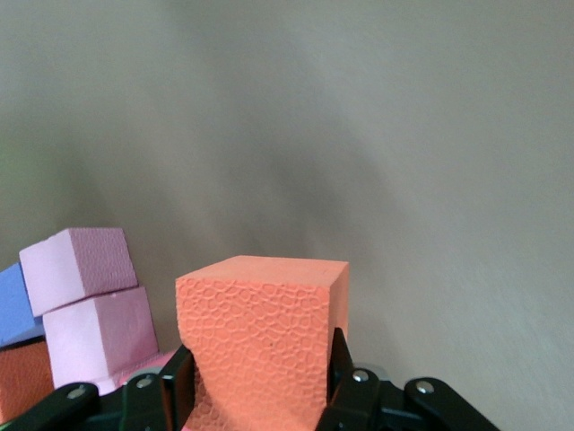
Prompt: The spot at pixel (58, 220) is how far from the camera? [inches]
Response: About 14.6in.

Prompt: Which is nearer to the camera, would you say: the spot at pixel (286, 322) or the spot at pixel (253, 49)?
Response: The spot at pixel (286, 322).

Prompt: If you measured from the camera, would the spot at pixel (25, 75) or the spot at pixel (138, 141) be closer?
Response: The spot at pixel (138, 141).

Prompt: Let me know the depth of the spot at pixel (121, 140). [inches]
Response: About 13.8in.

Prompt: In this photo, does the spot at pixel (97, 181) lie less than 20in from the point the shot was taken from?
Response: Yes.

